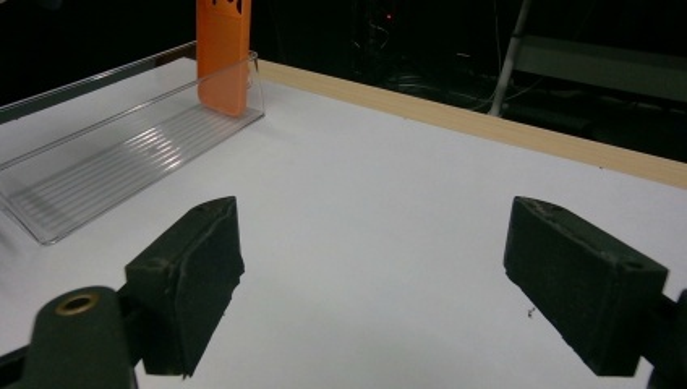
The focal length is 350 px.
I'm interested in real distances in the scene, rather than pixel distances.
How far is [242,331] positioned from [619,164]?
0.409 meters

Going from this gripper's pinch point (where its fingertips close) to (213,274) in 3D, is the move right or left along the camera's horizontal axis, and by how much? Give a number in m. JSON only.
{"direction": "left", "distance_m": 0.038}

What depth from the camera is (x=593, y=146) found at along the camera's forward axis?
0.399m

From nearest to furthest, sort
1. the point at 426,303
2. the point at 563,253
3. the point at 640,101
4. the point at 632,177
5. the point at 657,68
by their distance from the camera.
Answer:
1. the point at 563,253
2. the point at 426,303
3. the point at 632,177
4. the point at 657,68
5. the point at 640,101

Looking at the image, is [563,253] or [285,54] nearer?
[563,253]

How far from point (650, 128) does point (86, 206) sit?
1.049 meters

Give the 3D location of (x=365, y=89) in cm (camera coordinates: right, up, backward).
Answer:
(3.3, 15.2, -51.5)

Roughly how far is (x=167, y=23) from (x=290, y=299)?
3.438 feet

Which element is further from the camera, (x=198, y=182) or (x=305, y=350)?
(x=198, y=182)

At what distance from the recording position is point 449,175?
0.328 meters

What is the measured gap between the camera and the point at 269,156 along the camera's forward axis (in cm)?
35.9

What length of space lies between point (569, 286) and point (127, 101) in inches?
20.67

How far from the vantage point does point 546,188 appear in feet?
1.018

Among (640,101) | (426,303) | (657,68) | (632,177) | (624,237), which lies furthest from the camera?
(640,101)

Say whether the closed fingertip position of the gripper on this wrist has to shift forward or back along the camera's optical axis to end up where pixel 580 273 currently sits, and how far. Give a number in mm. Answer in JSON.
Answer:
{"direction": "back", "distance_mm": 41}

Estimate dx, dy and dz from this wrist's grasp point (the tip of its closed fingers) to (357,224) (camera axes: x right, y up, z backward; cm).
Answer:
(0.3, -1.8, -17.2)

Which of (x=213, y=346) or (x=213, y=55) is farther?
(x=213, y=55)

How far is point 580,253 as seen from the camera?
0.071 meters

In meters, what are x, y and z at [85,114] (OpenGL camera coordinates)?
(-0.319, 0.099, -0.433)

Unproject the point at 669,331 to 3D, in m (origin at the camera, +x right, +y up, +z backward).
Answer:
(0.057, -0.024, -0.062)

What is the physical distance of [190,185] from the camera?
32.5 centimetres

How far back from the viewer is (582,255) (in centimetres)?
7.1

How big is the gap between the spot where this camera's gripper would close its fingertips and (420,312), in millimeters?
138

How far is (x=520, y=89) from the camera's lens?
169.3 cm

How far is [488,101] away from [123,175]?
1.744m

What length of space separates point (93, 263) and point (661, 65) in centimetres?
171.5

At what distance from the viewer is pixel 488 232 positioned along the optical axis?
0.274 metres
